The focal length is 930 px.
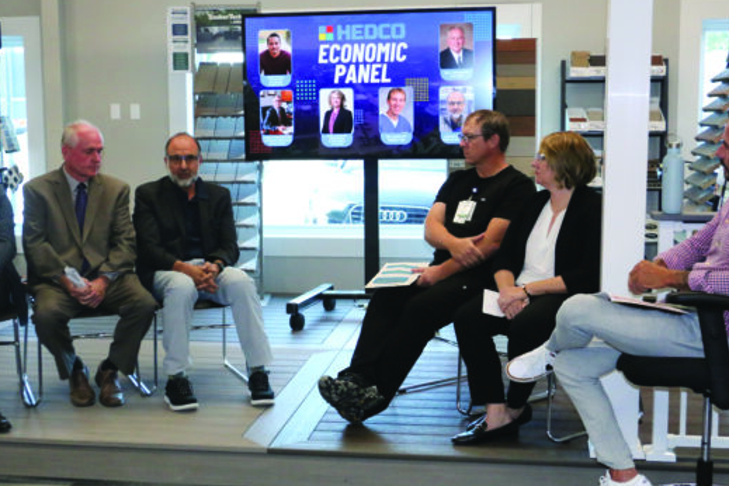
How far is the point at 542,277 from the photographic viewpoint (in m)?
3.54

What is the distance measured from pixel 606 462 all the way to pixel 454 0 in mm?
4737

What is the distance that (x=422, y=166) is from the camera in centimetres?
721

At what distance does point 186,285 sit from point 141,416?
57 cm

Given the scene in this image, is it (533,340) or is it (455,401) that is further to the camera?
(455,401)

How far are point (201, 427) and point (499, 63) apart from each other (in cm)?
388

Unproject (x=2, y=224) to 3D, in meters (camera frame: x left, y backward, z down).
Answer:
(1.53, -3.88, -0.08)

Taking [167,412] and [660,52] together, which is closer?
[167,412]

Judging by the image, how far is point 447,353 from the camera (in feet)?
16.0

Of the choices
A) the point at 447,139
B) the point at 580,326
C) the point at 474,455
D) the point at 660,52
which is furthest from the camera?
the point at 660,52

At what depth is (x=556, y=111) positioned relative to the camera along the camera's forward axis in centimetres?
678

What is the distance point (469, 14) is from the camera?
5.37 m

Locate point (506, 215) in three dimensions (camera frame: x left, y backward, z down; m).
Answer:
(-0.57, -3.79, -0.11)

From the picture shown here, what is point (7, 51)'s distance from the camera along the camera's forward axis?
737 cm

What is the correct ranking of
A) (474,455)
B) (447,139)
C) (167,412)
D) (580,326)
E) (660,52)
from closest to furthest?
(580,326) → (474,455) → (167,412) → (447,139) → (660,52)

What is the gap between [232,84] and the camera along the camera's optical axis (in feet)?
21.1

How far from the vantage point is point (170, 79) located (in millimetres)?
7080

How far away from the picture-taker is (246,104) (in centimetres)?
569

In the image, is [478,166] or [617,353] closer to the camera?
[617,353]

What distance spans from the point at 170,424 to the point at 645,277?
1891 millimetres

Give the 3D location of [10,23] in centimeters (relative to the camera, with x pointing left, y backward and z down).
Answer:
(278, -723, -173)

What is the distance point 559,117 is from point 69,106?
12.4 ft

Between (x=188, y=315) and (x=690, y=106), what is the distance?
13.9ft
